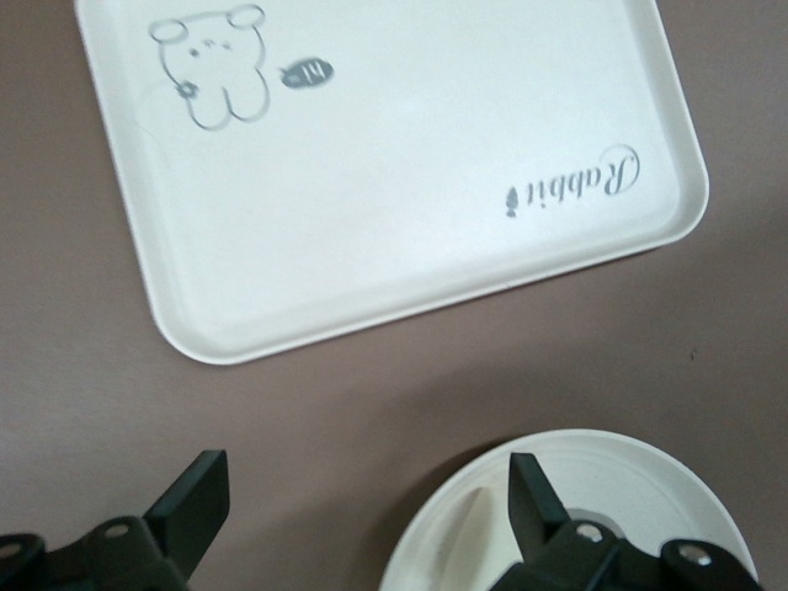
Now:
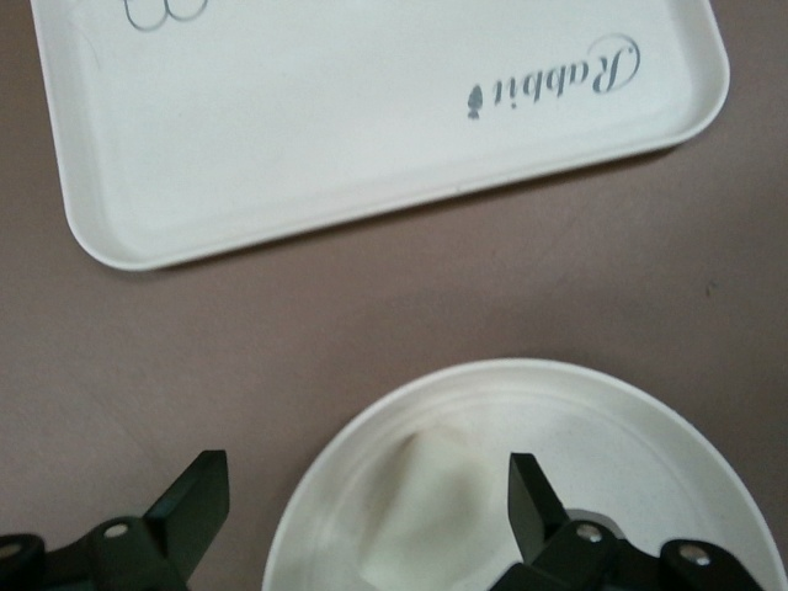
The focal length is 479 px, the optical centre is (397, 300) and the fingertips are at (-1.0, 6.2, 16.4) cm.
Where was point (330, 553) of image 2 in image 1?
out of view
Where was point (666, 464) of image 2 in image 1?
[669, 498]
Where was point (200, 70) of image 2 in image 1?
[265, 169]
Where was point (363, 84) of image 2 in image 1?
[417, 184]
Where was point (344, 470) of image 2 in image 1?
[423, 529]
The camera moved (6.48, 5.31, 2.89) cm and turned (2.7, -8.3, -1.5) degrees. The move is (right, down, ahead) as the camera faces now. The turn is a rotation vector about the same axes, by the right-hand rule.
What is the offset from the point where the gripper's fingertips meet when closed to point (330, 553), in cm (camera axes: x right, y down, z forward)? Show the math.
Match in image 1: out of view, so can't triangulate
Depth ≈ 19.6 cm
Right of the camera = (x − centre x) × depth / focal length = (330 − 397) × 19.6 / 479 = -2.7 cm
Down from the camera = (y − centre y) × depth / focal length = (553 − 300) × 19.6 / 479 = 10.4 cm
Offset = (right, down, depth) − fingertips = (-2.7, 10.4, 19.6) − (-1.0, 6.2, 16.4) = (-1.7, 4.2, 3.2) cm
If I closed now, would that point be between the fingertips? no
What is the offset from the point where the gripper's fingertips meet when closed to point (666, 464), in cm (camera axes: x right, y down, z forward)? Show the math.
Match in image 1: (669, 498)
Lens distortion: small
Corrected for the turn = (669, 498) rotated by (-2.7, 8.3, 1.5) degrees = (771, 556)
Parallax in x = 771 − 666 = 105 px
Pixels from centre = 771 − 397 = 374 px
Depth = (focal length × move right − pixels from centre × move ahead) / parallax = (479 × 6.48 − 374 × 2.89) / 105 = (3103.92 − 1080.86) / 105 = 2023.06 / 105 = 19.3 cm
Right of the camera ≈ 11.0 cm
Down from the camera ≈ 6.7 cm
Offset = (right, down, depth) − fingertips = (11.0, 6.7, 19.3) − (-1.0, 6.2, 16.4) = (12.0, 0.5, 2.9) cm
If I closed now, would that point be between the fingertips? no
